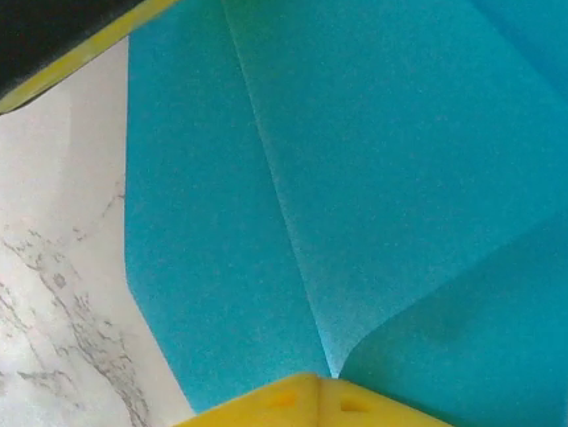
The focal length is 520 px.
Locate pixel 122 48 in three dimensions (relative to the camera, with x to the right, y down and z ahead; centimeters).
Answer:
(-3.7, -3.8, 12.2)

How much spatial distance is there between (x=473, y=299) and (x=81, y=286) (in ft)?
0.34

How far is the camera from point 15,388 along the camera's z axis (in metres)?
0.17

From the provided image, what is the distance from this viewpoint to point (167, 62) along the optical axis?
0.11 metres

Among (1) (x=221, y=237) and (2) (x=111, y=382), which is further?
(2) (x=111, y=382)

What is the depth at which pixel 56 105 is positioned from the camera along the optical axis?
14.1cm

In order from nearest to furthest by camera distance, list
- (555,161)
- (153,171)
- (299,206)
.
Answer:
(555,161) → (299,206) → (153,171)

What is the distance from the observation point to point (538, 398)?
0.237 ft

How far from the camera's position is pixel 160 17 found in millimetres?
111

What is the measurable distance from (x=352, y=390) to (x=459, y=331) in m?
0.02

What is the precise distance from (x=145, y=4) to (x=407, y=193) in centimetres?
4.6

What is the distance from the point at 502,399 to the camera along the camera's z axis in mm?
75

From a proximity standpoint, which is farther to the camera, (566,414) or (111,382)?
(111,382)

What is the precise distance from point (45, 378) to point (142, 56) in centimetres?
10.0

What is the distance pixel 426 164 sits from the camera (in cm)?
7.9

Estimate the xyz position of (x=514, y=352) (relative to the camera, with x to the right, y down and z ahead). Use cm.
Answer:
(3.3, 2.0, 7.4)

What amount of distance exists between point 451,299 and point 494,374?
0.041ft

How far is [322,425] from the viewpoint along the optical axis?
2.85 inches

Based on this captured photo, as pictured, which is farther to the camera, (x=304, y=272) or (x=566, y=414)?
(x=304, y=272)

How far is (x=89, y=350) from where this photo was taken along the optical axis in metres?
0.14

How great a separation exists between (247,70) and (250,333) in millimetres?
52

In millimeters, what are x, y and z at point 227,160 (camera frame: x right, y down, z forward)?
(-11, -11, 105)

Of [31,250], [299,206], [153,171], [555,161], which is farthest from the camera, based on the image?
[31,250]
